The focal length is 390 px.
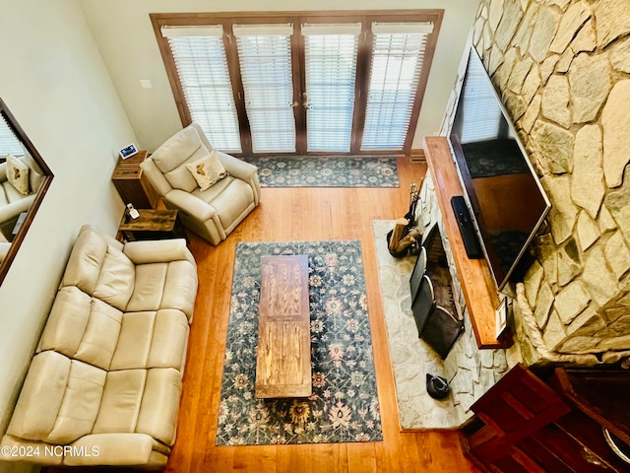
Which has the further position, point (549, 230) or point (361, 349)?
point (361, 349)

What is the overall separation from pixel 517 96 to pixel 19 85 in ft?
11.2

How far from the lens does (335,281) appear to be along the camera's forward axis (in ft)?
13.0

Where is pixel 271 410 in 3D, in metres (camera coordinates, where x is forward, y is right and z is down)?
(3.21, -0.36, 1.42)

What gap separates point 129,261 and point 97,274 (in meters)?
0.35

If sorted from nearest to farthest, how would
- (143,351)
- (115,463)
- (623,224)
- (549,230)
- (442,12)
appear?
(623,224) < (549,230) < (115,463) < (143,351) < (442,12)

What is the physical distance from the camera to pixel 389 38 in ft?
12.7

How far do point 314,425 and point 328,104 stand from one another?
10.7ft

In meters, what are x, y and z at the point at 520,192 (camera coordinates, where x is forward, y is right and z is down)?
(2.12, 1.11, -0.24)

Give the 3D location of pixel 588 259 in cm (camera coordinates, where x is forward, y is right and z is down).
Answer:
(175, 121, 10)

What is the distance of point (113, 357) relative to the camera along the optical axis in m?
3.11

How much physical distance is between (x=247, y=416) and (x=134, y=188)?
2.56 metres

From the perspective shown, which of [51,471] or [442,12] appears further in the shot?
[442,12]

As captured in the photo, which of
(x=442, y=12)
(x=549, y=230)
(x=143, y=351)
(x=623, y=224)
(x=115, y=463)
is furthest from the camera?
(x=442, y=12)

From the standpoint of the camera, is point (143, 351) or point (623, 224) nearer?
point (623, 224)

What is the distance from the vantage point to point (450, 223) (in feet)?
9.47

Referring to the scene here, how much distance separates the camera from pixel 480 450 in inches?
111

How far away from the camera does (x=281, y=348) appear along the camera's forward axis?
3150 mm

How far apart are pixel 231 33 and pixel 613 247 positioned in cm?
359

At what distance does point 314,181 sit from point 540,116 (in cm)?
295

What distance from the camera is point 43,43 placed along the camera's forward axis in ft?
10.2

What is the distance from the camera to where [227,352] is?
3.51 metres

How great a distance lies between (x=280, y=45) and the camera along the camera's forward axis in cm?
390
